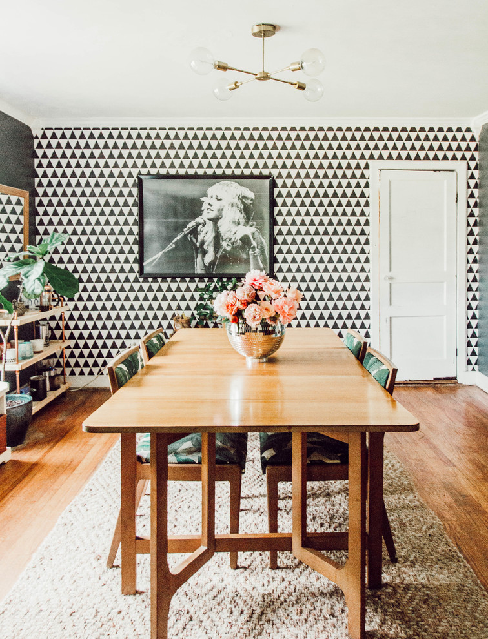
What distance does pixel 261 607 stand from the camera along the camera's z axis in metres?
1.70

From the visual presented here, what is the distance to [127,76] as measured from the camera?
339 centimetres

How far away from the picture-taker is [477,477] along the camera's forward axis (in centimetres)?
270

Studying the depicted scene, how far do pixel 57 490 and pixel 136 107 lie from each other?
3.15m

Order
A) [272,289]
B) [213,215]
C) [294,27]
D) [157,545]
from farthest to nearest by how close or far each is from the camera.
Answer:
[213,215] → [294,27] → [272,289] → [157,545]

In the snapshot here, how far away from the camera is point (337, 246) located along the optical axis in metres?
4.59

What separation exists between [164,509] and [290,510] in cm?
99

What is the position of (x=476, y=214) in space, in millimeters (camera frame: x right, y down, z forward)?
(2250, -1014, 4590)

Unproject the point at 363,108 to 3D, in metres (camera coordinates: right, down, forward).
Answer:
(1.03, -1.84, 4.12)

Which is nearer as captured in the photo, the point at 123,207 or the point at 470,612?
the point at 470,612

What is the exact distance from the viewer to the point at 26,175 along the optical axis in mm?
4312

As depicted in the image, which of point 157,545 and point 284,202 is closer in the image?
point 157,545

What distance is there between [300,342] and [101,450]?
154 centimetres

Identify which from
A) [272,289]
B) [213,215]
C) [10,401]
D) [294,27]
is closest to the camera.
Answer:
[272,289]

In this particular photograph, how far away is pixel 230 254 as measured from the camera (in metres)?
4.54

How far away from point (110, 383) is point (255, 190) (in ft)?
10.2

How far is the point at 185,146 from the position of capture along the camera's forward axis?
4500 millimetres

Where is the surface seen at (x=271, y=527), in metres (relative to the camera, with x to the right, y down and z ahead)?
(0.11, 0.82, 1.89)

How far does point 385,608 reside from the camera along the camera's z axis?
168 centimetres

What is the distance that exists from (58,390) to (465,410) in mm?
3444

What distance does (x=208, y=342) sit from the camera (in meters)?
2.70

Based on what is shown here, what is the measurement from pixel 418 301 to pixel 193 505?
316 centimetres

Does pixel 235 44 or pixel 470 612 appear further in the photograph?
pixel 235 44
